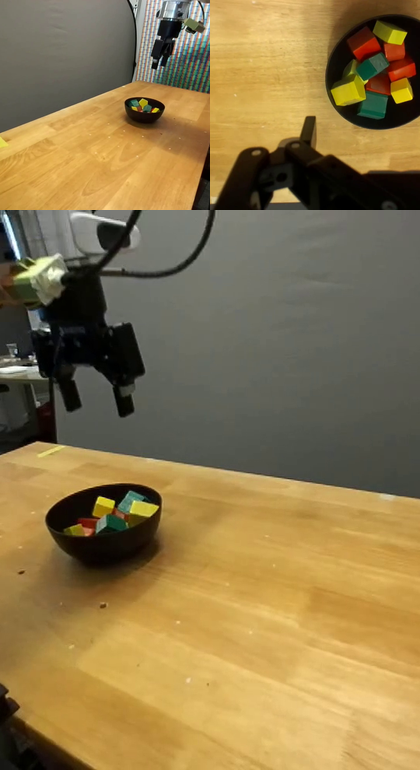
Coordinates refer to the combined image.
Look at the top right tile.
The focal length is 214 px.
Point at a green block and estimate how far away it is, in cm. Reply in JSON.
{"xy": [373, 65], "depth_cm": 30.4}
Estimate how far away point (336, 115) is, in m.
0.404
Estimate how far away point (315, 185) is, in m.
0.096
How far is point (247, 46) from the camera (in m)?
0.342
